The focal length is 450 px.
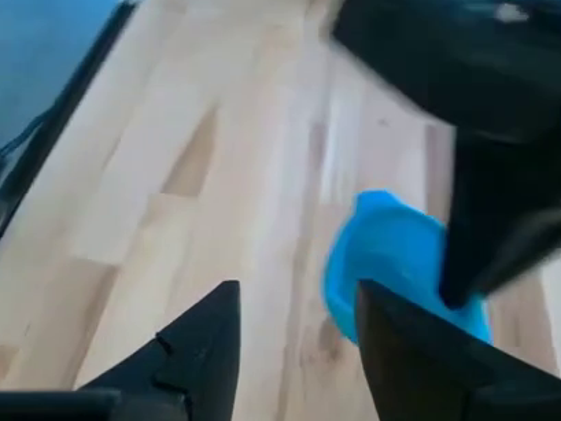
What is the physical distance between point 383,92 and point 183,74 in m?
0.20

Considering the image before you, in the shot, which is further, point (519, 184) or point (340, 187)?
point (340, 187)

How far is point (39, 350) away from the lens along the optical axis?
0.28 metres

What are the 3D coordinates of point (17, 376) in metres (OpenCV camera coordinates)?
(-0.166, 0.104, 0.267)

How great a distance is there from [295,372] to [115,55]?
1.169 ft

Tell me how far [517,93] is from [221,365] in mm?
82

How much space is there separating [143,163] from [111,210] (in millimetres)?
51

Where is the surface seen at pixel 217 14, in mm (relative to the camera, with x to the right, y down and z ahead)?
(-72, -222, 504)

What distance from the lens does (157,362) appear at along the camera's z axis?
0.06 m

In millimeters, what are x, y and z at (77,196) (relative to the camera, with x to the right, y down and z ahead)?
(-163, -11, 347)

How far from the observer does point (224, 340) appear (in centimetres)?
7.7

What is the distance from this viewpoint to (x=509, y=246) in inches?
6.10

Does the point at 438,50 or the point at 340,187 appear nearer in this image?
the point at 438,50

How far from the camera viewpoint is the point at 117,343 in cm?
28.5

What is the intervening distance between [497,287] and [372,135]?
10.32 inches

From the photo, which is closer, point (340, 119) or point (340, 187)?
point (340, 187)

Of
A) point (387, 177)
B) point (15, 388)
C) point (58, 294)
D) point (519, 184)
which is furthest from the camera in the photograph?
point (387, 177)

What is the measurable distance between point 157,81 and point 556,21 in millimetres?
368

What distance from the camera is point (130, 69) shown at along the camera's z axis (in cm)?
43.9

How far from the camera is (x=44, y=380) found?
10.53 inches

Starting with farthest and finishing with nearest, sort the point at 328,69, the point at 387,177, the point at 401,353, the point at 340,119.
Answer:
the point at 328,69 → the point at 340,119 → the point at 387,177 → the point at 401,353

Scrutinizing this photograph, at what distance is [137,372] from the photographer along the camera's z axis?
0.06 m

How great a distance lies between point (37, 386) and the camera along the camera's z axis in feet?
0.87
